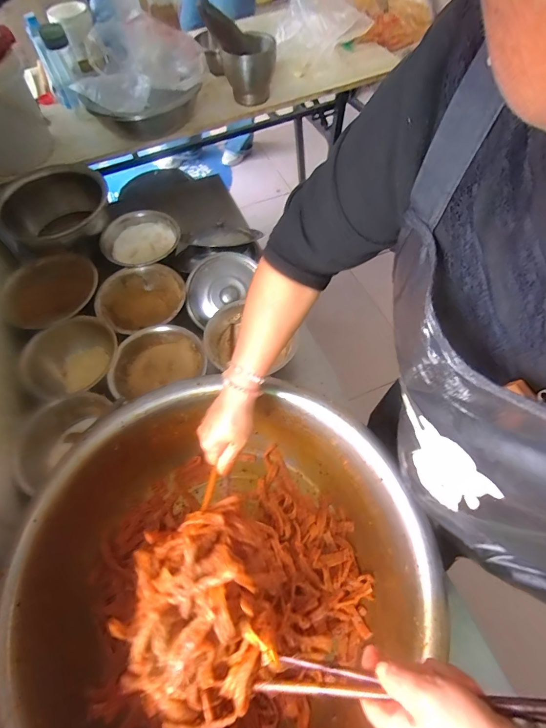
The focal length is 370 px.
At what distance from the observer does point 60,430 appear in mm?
685

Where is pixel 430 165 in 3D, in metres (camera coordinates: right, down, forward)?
(0.094, -0.118, 0.220)

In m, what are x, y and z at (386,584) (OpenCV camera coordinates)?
(0.165, 0.322, 0.542)

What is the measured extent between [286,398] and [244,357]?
0.446ft

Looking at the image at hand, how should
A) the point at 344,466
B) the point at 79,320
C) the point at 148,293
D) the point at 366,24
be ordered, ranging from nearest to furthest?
1. the point at 344,466
2. the point at 79,320
3. the point at 148,293
4. the point at 366,24

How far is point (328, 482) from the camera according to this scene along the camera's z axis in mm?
656

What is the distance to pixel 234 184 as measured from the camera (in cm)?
225.7

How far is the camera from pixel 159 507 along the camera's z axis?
677mm

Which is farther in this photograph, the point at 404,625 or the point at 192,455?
the point at 192,455

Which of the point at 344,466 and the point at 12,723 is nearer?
the point at 12,723

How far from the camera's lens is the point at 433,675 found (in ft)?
0.97

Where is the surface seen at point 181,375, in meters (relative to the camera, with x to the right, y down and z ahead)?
(-0.181, 0.024, 0.736)

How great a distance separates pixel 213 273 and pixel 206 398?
0.33 m

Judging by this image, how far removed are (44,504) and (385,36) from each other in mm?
1565

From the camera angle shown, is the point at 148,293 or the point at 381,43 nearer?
the point at 148,293

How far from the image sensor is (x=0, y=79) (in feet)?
2.52

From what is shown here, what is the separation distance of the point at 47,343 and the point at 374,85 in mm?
1311

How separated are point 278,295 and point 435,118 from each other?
27.0 cm

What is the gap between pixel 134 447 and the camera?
60.7 cm

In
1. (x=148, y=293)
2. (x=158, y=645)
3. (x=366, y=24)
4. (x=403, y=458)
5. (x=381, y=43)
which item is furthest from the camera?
(x=381, y=43)

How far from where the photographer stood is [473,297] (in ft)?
0.75

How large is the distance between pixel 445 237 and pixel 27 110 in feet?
3.44

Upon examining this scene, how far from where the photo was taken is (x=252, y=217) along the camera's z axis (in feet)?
6.67
